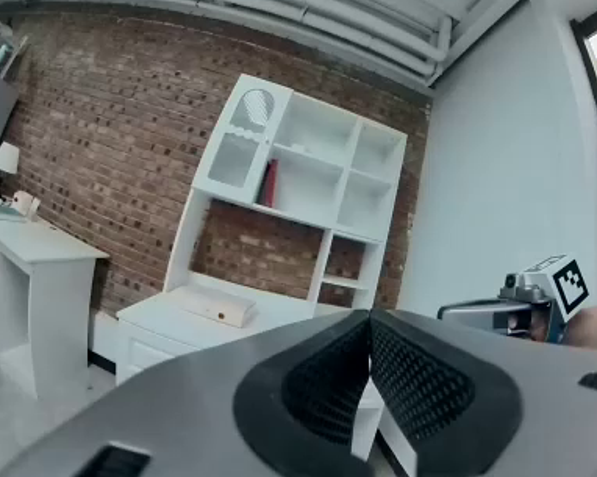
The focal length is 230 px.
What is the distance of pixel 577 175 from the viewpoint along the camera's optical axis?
42.0 centimetres

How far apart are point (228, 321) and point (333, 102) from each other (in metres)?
1.437

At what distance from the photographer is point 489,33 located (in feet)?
2.726

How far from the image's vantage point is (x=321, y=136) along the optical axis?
1352mm

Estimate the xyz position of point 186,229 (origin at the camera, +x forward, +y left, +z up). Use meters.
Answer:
(1.179, 0.549, 0.035)

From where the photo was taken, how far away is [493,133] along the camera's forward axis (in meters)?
0.845

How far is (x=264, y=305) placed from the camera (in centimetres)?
132.1

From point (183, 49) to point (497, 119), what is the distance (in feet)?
6.883

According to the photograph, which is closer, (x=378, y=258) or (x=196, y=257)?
(x=378, y=258)

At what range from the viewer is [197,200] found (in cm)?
120.1

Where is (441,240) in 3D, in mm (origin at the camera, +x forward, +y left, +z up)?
(1173, -794, -31)

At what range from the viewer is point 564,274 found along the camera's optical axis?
163mm

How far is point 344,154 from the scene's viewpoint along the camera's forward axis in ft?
4.117

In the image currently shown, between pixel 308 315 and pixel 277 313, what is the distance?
0.524 feet

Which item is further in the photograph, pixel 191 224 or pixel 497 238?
pixel 191 224

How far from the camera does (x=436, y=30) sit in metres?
1.132

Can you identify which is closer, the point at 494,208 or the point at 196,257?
the point at 494,208

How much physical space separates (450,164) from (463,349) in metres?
1.479

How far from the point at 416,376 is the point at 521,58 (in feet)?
4.961

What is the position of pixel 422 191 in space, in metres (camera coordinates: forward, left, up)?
(1.450, -0.847, 0.313)

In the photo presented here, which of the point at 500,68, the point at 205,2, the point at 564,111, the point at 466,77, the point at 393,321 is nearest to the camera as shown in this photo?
the point at 393,321

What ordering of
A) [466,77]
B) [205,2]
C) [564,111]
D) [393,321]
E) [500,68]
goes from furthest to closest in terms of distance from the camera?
[205,2]
[466,77]
[500,68]
[564,111]
[393,321]

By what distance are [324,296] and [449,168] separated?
110.6cm
